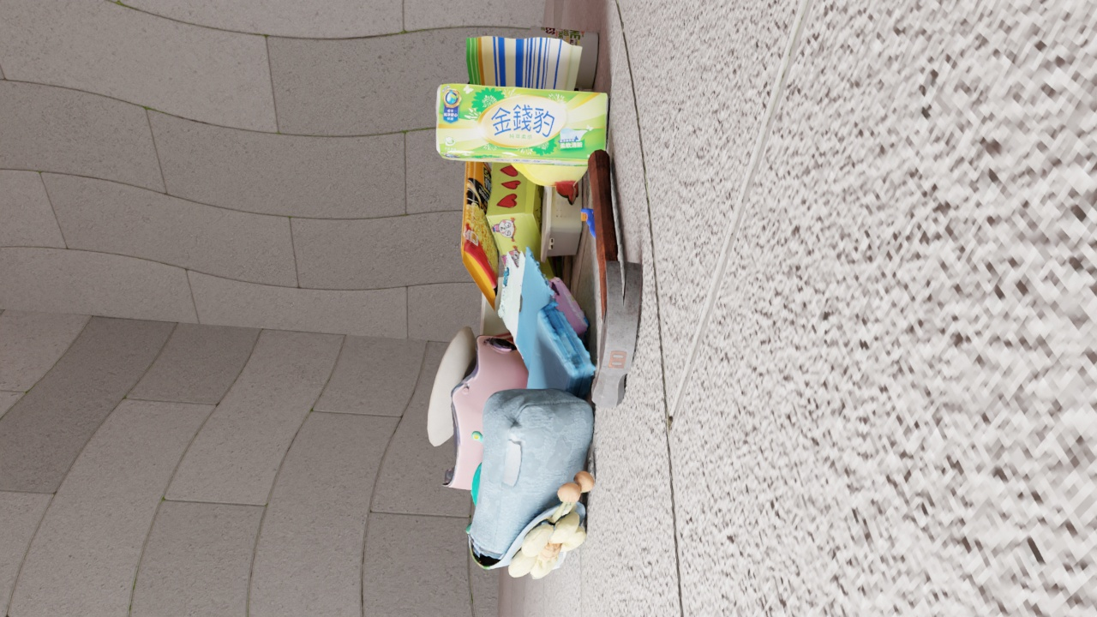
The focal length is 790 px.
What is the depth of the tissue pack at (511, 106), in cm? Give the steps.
Edges: (435, 104), (607, 103)
True size ≈ 20.0 cm
Size in the image = √((607 − 435)² + (104 − 103)²) = 172 px
Depth = focal length × true size ÷ size in the image = 790 × 20.0 ÷ 172 = 91.9 cm
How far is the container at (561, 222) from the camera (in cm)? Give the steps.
Edges: (550, 186), (546, 261)
True size ≈ 10.6 cm
Size in the image = √((550 − 546)² + (261 − 186)²) = 75 px
Depth = focal length × true size ÷ size in the image = 790 × 10.6 ÷ 75 = 111.7 cm
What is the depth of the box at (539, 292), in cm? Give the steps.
Edges: (526, 250), (577, 336)
True size ≈ 13.0 cm
Size in the image = √((577 − 526)² + (336 − 250)²) = 100 px
Depth = focal length × true size ÷ size in the image = 790 × 13.0 ÷ 100 = 102.7 cm
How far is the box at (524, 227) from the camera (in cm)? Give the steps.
Edges: (494, 163), (553, 276)
True size ≈ 19.8 cm
Size in the image = √((553 − 494)² + (276 − 163)²) = 127 px
Depth = focal length × true size ÷ size in the image = 790 × 19.8 ÷ 127 = 123.2 cm
